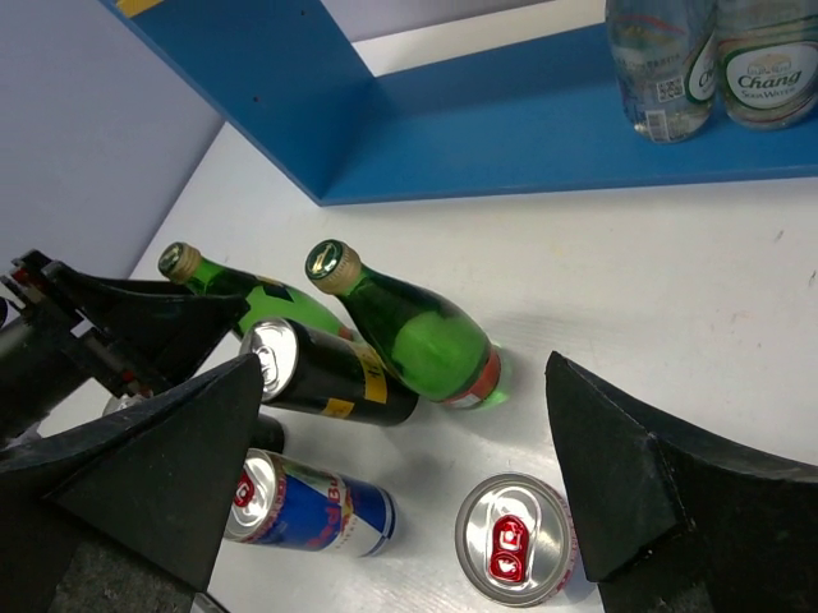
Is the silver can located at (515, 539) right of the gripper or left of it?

To line up with the silver can located at (515, 539), the gripper must shift right.

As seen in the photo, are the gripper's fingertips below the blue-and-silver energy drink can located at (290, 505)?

No.

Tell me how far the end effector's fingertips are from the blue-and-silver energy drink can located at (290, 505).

Distance from the claw tips to the blue-and-silver energy drink can located at (290, 505) is estimated at 19 centimetres.

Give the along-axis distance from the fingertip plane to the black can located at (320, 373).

Looking down the gripper's axis, the fingertips are behind the black can located at (320, 373) by 9 centimetres.

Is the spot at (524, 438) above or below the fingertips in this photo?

In the photo, the spot at (524, 438) is below the fingertips.

